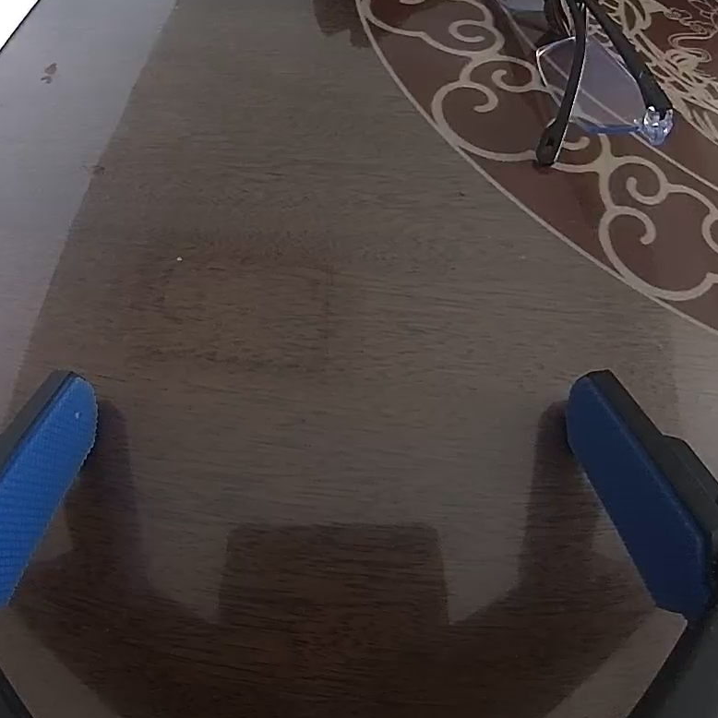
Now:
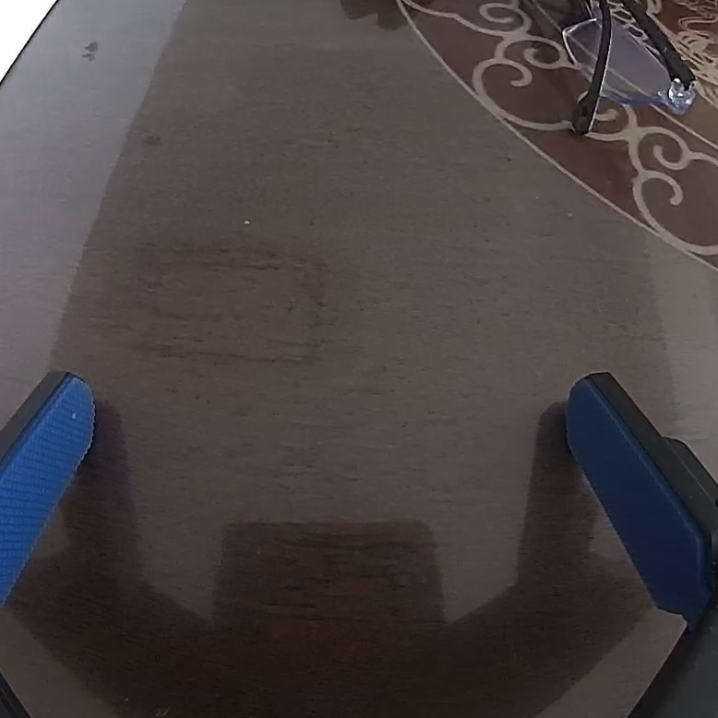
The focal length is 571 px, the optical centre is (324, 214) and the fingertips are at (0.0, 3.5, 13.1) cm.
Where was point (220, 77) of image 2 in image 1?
[190, 97]
